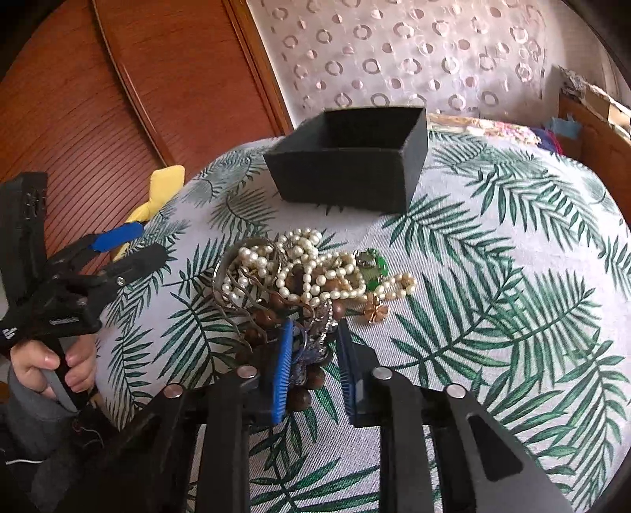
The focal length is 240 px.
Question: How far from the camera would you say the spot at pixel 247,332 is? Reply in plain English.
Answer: From the lens, the spot at pixel 247,332 is about 14.0 centimetres away.

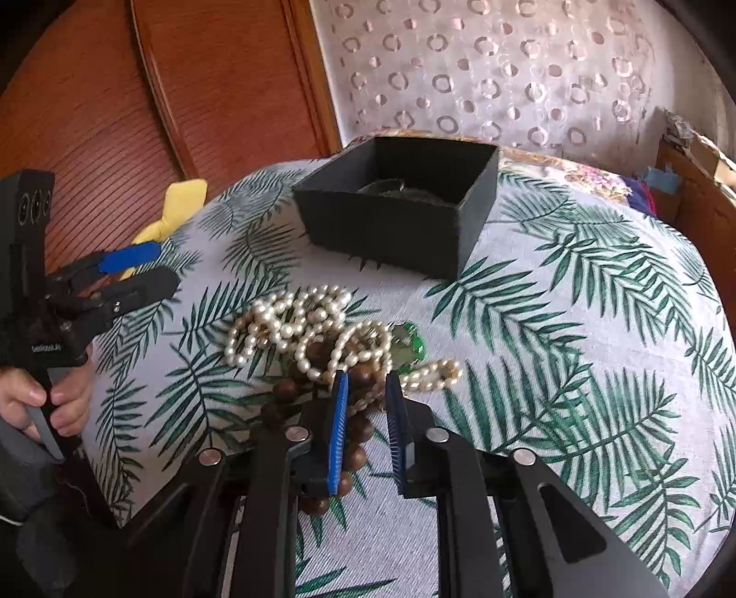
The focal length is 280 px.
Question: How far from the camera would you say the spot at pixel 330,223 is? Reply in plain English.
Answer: From the lens, the spot at pixel 330,223 is about 19.8 centimetres away.

